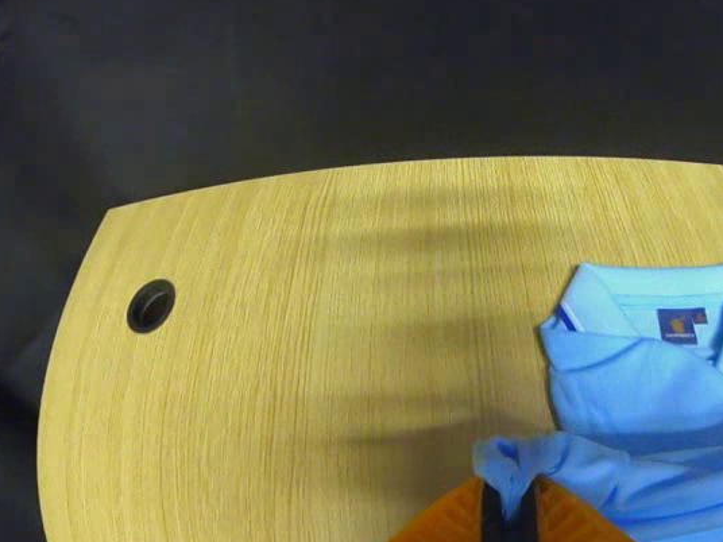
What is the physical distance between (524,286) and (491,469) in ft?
0.632

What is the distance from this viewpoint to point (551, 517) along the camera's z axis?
0.091 m

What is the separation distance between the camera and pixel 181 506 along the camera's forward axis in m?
0.252

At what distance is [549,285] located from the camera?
28.0 centimetres

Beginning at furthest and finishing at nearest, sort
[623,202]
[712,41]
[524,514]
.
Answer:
[623,202]
[712,41]
[524,514]

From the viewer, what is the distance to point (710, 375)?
7.94 inches

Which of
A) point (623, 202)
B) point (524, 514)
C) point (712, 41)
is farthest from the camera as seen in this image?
point (623, 202)

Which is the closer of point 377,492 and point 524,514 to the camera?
point 524,514

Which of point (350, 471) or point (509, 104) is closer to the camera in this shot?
point (350, 471)

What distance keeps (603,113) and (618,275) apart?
157mm

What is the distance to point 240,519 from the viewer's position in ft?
0.774

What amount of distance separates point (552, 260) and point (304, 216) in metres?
0.216

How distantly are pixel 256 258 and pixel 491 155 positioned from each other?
0.750 feet

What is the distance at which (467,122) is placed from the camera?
12.83 inches

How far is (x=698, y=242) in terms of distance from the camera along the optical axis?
269mm

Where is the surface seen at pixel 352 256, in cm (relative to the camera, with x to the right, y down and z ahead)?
(-0.7, -1.3, 34.0)

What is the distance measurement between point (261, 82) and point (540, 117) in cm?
22.7

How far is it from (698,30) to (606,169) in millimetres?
177

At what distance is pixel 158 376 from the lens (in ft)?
1.055

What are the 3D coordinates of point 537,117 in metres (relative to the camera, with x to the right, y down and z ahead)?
(0.132, -0.145, 0.310)

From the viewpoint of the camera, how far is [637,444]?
19.6 cm

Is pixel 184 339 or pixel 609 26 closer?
pixel 609 26

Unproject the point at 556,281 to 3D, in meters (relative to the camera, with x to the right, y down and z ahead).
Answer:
(0.136, 0.007, 0.280)
